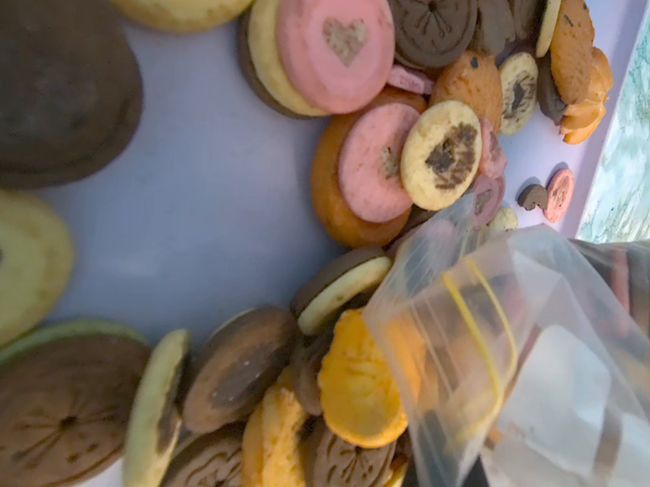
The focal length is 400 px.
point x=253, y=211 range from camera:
0.11 m
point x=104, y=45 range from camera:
0.07 m
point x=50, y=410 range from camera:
0.09 m
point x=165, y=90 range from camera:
0.09 m
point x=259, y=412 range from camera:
0.11 m
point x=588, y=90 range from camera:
0.16 m
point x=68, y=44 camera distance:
0.07 m
